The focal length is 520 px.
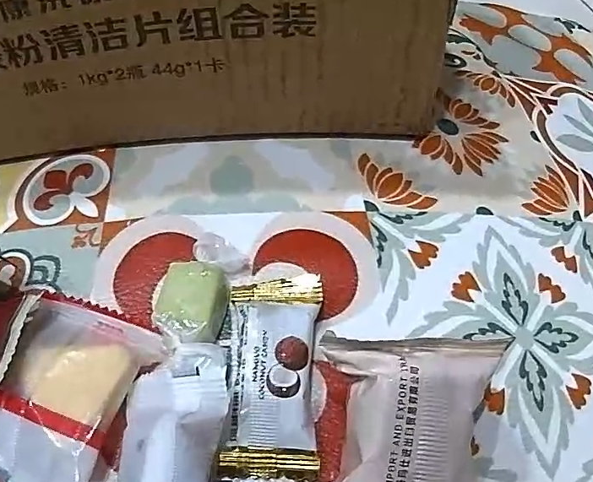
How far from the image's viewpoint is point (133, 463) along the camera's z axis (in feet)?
0.350

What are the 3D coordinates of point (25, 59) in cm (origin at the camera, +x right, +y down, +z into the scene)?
(-8.8, -6.8, 15.7)

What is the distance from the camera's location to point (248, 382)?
129 mm

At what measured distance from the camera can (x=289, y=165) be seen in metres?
0.194

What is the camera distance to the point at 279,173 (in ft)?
0.628

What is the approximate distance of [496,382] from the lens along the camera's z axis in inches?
5.65

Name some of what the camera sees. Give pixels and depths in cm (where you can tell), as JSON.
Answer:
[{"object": "coconut candy", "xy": [274, 385], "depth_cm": 12.9}, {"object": "green sweet", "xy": [192, 305], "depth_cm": 14.3}, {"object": "pale pink pouch", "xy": [410, 452], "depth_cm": 10.5}, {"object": "slim white-and-clear stick pack", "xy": [165, 452]}]

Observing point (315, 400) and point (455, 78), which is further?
point (455, 78)

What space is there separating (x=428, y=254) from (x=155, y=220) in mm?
93

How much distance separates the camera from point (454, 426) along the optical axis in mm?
109

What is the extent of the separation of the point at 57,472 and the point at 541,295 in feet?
0.524

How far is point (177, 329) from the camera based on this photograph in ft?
0.458

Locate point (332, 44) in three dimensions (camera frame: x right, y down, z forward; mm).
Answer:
(15, -67, 168)

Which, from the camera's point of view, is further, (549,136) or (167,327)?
(549,136)

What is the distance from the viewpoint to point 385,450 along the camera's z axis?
0.347 ft

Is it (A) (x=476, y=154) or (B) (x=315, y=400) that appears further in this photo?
(A) (x=476, y=154)

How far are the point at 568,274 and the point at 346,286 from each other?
0.279 ft

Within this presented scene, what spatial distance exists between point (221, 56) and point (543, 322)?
5.33 inches
